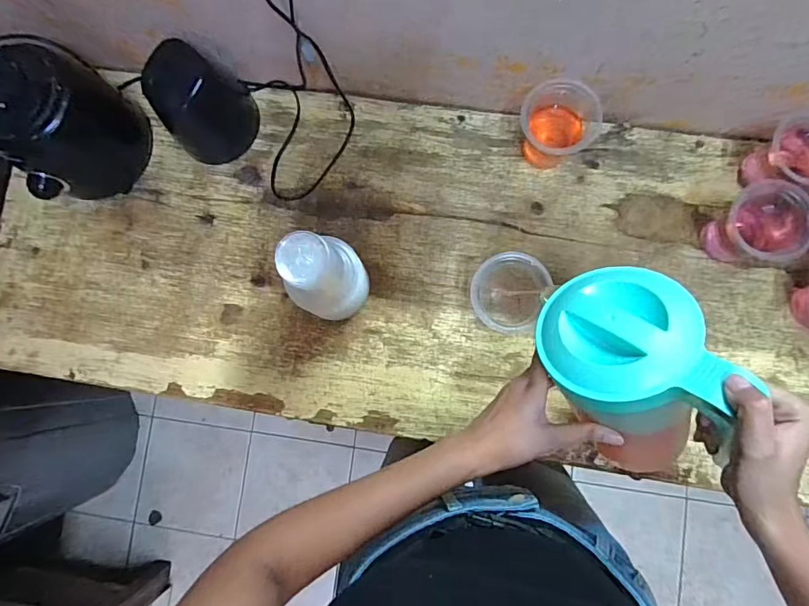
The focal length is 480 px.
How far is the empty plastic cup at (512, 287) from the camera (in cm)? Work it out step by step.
Endpoints: (469, 288), (555, 288)
Real span ≈ 10.2 cm
Apparent span = 555 − 469 = 86 px
Distance = focal length × real span ÷ apparent span = 480 × 10.2 ÷ 86 = 56.9 cm
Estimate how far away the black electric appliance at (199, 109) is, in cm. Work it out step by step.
Endpoints: (151, 53), (248, 150)
Real span ≈ 17.4 cm
Apparent span = √((248 − 151)² + (150 − 53)²) = 137 px
Distance = focal length × real span ÷ apparent span = 480 × 17.4 ÷ 137 = 61.0 cm
